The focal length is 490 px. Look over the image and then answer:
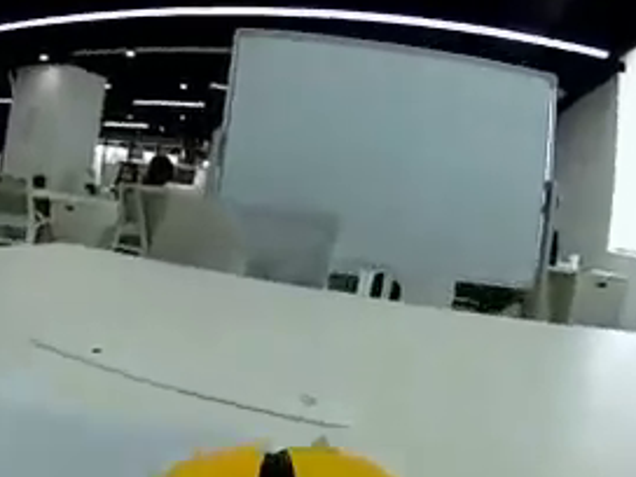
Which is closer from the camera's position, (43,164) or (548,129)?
(548,129)

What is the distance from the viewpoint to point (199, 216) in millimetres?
1140

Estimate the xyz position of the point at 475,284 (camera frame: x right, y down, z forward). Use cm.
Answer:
(42.4, 12.2, 127.1)

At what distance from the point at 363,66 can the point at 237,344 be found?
0.932 m

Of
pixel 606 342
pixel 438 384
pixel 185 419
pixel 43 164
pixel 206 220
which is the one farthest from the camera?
pixel 43 164

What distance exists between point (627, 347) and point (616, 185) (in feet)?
12.101

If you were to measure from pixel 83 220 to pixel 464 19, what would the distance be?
3.559m

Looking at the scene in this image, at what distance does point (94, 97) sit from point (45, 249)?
4329 mm

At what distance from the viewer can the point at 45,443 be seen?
24.2 cm

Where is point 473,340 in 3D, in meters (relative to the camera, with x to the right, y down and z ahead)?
(0.236, 0.153, 0.707)

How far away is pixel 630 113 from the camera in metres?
3.566

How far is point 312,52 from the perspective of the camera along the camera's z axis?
123.1 centimetres

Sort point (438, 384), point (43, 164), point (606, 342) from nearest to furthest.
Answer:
1. point (438, 384)
2. point (606, 342)
3. point (43, 164)

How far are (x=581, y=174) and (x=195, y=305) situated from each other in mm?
4942

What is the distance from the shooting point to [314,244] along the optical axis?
1072 mm

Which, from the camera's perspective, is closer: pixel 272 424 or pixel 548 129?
pixel 272 424

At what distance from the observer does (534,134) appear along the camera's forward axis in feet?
4.079

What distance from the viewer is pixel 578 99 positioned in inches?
194.17

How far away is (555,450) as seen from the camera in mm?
333

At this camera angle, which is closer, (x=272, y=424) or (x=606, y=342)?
(x=272, y=424)

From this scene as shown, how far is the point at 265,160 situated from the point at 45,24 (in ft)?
14.279

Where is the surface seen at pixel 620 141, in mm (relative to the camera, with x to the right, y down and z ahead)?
(2713, -838, 3725)

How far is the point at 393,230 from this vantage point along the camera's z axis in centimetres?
126.1
